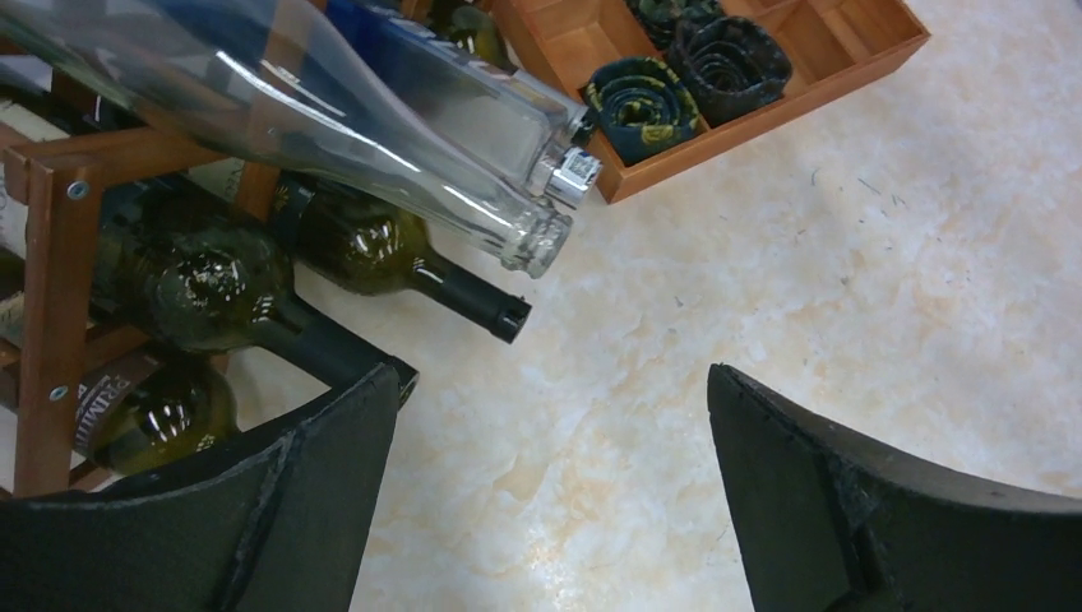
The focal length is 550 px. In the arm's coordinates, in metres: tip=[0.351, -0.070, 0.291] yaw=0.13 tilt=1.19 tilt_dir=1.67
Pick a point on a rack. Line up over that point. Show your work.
Rack: at (58, 281)
Going straight down, the gripper lands at: (522, 449)
Gap right in the image ≈ -0.188 m
Gap up in the image ≈ 0.046 m
Image right, in the arm's axes = (cos(yaw), sin(yaw)) = (cos(0.13), sin(0.13)) = (0.992, 0.130)
Image up, in the arm's axes = (-sin(yaw), cos(yaw)) = (-0.130, 0.992)
Move = gap right · image right + gap up · image up = -0.188 · (0.992, 0.130) + 0.046 · (-0.130, 0.992) = (-0.192, 0.021) m
Goal = tip + move = (0.351, -0.070) + (-0.192, 0.021) = (0.159, -0.049) m
Distance to move = √((-0.192)² + 0.021²) = 0.193 m
Already lined up (within 0.02 m)? 0.193 ≥ 0.02, so no
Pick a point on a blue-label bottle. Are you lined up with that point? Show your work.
Blue-label bottle: at (472, 109)
Going straight down, the gripper lands at: (522, 449)
Gap right in the image ≈ -0.035 m
Gap up in the image ≈ 0.164 m
Image right, in the arm's axes = (cos(yaw), sin(yaw)) = (cos(0.13), sin(0.13)) = (0.992, 0.130)
Image up, in the arm's axes = (-sin(yaw), cos(yaw)) = (-0.130, 0.992)
Move = gap right · image right + gap up · image up = -0.035 · (0.992, 0.130) + 0.164 · (-0.130, 0.992) = (-0.056, 0.158) m
Goal = tip + move = (0.351, -0.070) + (-0.056, 0.158) = (0.295, 0.088) m
Distance to move = √((-0.056)² + 0.158²) = 0.168 m
Lined up (within 0.02 m)? 0.168 ≥ 0.02, so no
